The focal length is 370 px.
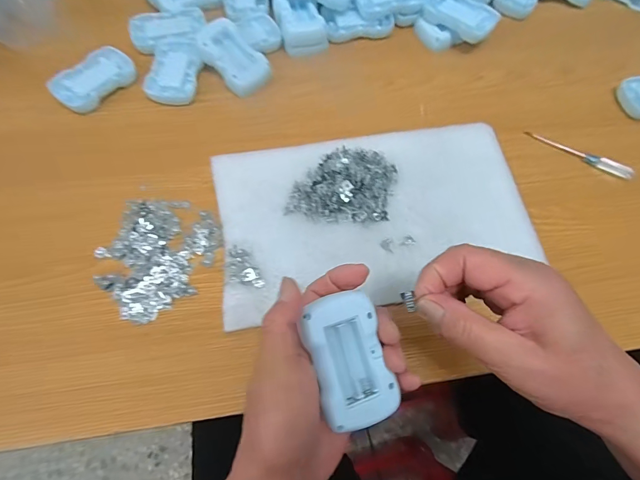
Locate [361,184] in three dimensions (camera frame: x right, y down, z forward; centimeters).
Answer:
(4.2, -5.4, 36.9)

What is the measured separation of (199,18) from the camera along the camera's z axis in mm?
491

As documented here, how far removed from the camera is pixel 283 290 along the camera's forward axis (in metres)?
0.23

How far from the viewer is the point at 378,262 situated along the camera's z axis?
34.3cm

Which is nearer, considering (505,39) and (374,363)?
(374,363)

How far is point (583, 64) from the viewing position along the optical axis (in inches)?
18.79

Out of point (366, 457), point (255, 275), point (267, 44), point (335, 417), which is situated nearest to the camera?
point (335, 417)

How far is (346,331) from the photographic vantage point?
0.24 m

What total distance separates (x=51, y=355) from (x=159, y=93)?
0.949ft

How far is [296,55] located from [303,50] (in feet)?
0.04

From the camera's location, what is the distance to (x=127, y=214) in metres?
0.37

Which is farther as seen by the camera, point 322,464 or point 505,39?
point 505,39

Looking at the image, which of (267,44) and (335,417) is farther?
(267,44)

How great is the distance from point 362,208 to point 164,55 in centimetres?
30.7

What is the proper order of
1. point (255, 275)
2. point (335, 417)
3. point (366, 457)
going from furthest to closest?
point (366, 457), point (255, 275), point (335, 417)

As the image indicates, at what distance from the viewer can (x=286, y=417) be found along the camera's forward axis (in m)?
0.20

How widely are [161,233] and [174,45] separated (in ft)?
0.82

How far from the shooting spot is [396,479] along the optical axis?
89.0cm

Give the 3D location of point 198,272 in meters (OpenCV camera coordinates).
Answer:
(-0.113, 0.032, 0.347)

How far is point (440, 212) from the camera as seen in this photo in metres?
0.37

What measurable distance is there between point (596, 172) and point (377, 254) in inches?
10.81

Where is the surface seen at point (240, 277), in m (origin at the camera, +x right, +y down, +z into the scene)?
(-0.071, 0.035, 0.334)

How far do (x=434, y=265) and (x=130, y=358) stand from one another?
267 millimetres
